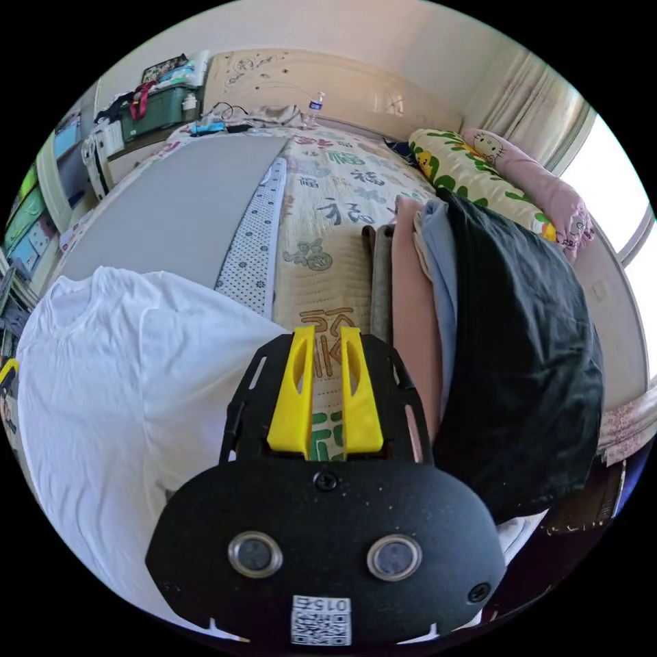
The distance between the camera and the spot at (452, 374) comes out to 21 centimeters.
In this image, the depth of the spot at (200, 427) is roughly 23 centimeters.
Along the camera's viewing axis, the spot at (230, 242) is 37 centimeters out.
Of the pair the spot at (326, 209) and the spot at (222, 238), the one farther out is the spot at (326, 209).
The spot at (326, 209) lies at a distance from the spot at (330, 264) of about 23 centimeters.
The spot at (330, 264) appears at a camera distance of 41 centimeters.
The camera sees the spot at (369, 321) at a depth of 37 centimeters.
